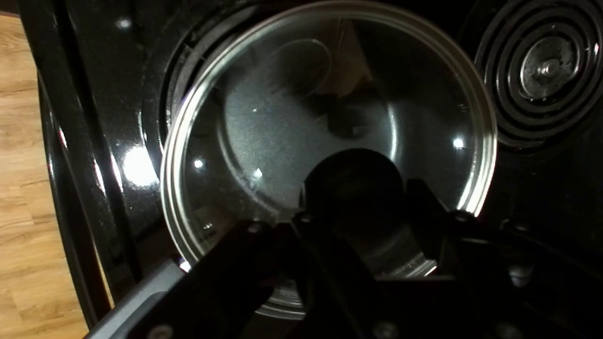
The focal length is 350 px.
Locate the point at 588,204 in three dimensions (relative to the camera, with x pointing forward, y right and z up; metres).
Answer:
(0.391, 0.323, -0.038)

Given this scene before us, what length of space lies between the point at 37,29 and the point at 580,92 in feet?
1.495

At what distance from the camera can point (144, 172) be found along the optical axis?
278 millimetres

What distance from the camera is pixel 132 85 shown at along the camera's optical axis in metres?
0.257

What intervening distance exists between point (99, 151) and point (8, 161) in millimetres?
977

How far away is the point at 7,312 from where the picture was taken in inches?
43.36

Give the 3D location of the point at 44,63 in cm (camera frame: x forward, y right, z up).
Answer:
(23.8, -17.8, 7.4)

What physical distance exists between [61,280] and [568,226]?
1323mm

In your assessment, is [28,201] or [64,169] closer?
[64,169]

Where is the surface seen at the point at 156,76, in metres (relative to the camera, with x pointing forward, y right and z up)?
(0.257, -0.109, 0.070)

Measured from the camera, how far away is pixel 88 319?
37.0cm

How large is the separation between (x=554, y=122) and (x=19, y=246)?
134.5 cm

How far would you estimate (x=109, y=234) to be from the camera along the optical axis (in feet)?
0.939

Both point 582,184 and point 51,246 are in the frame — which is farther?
point 51,246

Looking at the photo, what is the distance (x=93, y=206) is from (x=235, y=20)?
0.183 m

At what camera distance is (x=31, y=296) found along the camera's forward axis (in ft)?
3.616

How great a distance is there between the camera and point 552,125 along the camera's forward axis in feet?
1.118

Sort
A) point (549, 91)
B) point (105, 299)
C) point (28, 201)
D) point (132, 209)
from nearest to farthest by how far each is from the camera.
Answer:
point (132, 209)
point (549, 91)
point (105, 299)
point (28, 201)

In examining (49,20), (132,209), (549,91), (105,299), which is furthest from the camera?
(105,299)

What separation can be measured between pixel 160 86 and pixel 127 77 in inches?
0.92

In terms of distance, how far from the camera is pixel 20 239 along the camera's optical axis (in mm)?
1044

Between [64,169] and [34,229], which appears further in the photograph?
[34,229]

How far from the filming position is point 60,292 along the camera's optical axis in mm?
1118
